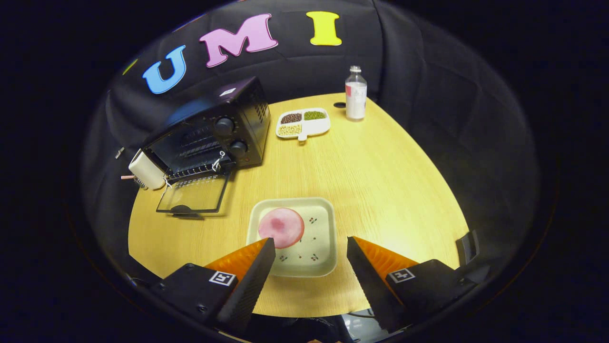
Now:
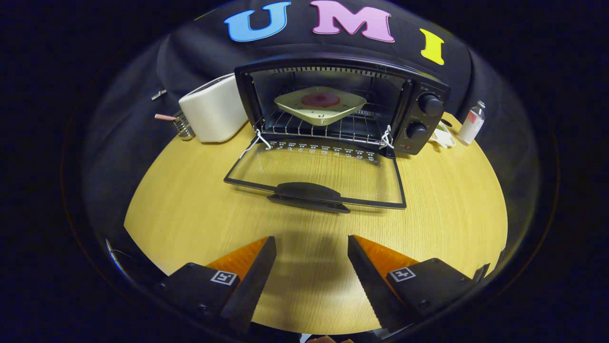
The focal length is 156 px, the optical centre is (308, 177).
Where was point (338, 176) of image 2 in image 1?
[206, 196]
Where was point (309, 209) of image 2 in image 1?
[192, 219]
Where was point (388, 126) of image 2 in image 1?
[221, 151]
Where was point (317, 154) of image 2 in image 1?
[199, 184]
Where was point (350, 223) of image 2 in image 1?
[209, 224]
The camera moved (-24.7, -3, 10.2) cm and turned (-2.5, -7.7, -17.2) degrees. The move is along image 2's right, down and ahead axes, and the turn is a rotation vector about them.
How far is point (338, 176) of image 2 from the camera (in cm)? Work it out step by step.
In image 1: (206, 196)
Lens distortion: too large to triangulate
Depth by eye ≈ 24.2 cm
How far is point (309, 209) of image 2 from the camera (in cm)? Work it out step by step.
In image 1: (192, 219)
Lens distortion: too large to triangulate
Depth by eye ≈ 20.9 cm
